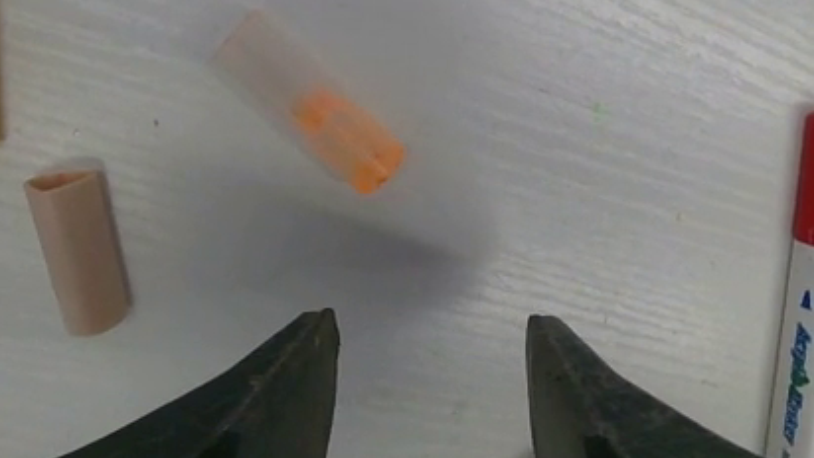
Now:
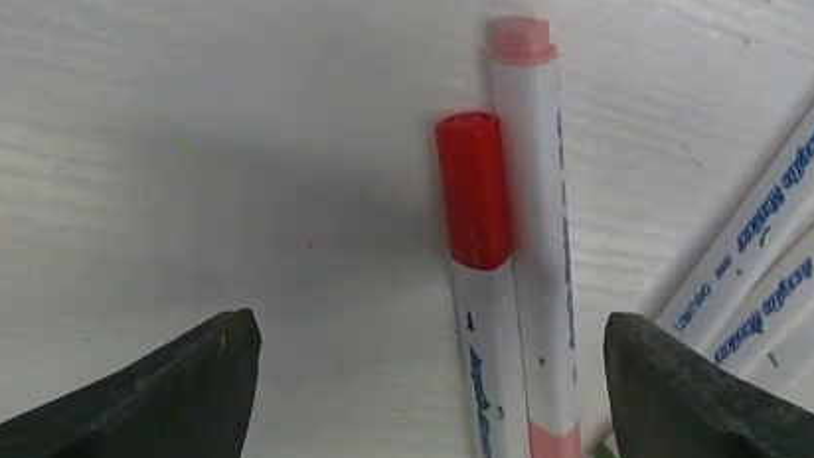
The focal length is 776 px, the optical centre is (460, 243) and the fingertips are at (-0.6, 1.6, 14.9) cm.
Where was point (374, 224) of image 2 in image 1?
[734, 200]
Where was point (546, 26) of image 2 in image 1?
out of view
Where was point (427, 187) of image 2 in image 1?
[785, 172]
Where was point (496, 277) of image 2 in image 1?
out of view
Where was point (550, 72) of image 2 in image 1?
out of view
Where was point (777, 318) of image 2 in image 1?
out of view
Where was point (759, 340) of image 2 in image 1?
out of view
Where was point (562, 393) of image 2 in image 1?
out of view
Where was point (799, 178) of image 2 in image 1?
out of view
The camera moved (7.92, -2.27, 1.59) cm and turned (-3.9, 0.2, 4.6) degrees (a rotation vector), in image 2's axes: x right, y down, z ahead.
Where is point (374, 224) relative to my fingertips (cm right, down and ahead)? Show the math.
Match in image 1: (734, 200)
Lens distortion: small
Corrected for the turn = (734, 200) rotated by (3.9, -0.2, -4.6) degrees = (726, 125)
Disparity in x = 726 − 374 = 352 px
Pixels from centre = 726 − 460 = 266 px
Depth = (focal length × move right − pixels from centre × move ahead) / disparity = (776 × 7.92 − 266 × 1.59) / 352 = (6145.92 − 422.94) / 352 = 5722.98 / 352 = 16.3 cm
Right of the camera = (x − centre x) × depth / focal length = (374 − 460) × 16.3 / 776 = -1.8 cm
Down from the camera = (y − centre y) × depth / focal length = (224 − 243) × 16.3 / 776 = -0.4 cm
Offset = (right, down, depth) − fingertips = (-1.8, -0.4, 16.3) − (-0.6, 1.6, 14.9) = (-1.2, -2.0, 1.4) cm
Between the fingers? no
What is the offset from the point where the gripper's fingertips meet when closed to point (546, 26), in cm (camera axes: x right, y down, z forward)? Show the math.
Match in image 1: out of view, so can't triangulate
Estimated depth ≈ 14.9 cm
Right of the camera = (x − centre x) × depth / focal length = (546 − 460) × 14.9 / 776 = 1.7 cm
Down from the camera = (y − centre y) × depth / focal length = (26 − 243) × 14.9 / 776 = -4.2 cm
Offset = (right, down, depth) − fingertips = (1.7, -4.2, 14.9) − (-0.6, 1.6, 14.9) = (2.3, -5.8, 0.0) cm
Between the fingers? no
